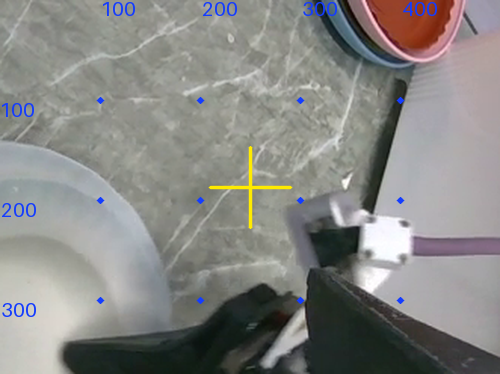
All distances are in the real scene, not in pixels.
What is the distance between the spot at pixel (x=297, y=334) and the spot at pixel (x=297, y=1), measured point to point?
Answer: 13.0 inches
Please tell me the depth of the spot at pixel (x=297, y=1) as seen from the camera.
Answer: 20.0 inches
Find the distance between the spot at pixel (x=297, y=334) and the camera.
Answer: 10.3 inches
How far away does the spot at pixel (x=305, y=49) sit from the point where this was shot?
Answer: 20.3 inches
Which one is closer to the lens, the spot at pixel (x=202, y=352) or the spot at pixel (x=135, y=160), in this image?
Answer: the spot at pixel (x=202, y=352)
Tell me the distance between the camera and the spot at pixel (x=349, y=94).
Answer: 22.0 inches
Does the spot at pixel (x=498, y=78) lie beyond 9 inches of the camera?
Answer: yes
